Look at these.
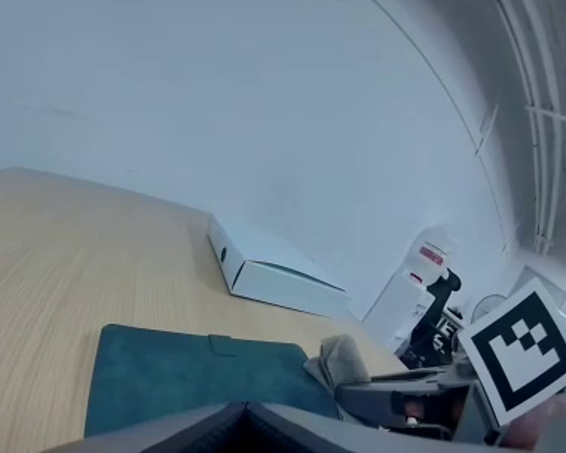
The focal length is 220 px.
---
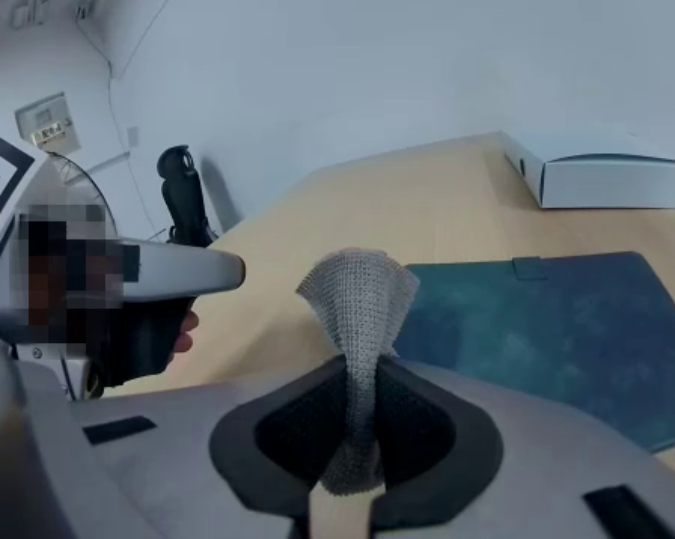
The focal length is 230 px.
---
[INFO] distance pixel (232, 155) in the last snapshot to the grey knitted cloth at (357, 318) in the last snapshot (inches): 57.9
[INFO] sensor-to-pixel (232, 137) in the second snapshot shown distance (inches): 44.9
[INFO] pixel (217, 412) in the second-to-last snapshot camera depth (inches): 2.8
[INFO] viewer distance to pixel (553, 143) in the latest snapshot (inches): 7.9
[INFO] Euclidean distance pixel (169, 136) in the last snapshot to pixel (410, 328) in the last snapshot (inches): 82.0
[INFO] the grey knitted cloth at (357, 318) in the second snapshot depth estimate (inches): 4.0
